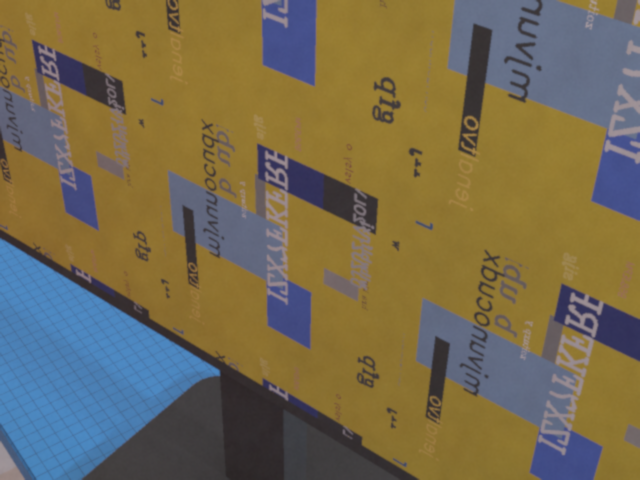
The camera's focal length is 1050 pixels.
<question>The point at (150, 343) vs the point at (251, 368), which is nearer the lens?
a. the point at (251, 368)
b. the point at (150, 343)</question>
<answer>a.</answer>
<question>What's the camera depth reading for the point at (1, 236)?
a. 698.8 cm
b. 336.9 cm
c. 78.3 cm
d. 162.5 cm</question>
<answer>c.</answer>
<question>The point at (167, 350) is less than 210 cm from camera, true?
a. No
b. Yes</question>
<answer>b.</answer>
<question>depth from camera for the point at (586, 265)
a. 22.8 cm
b. 45.1 cm</question>
<answer>b.</answer>
